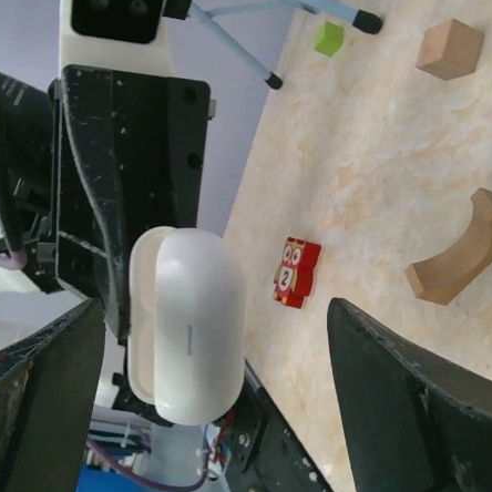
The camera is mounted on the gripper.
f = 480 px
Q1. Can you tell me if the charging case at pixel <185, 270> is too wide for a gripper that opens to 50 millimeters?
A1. No.

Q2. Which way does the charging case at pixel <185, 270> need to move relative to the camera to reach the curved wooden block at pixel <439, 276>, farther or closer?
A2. Farther.

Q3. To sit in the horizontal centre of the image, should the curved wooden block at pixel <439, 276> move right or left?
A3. Left.

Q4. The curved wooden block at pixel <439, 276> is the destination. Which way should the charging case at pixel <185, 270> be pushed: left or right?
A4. Right.

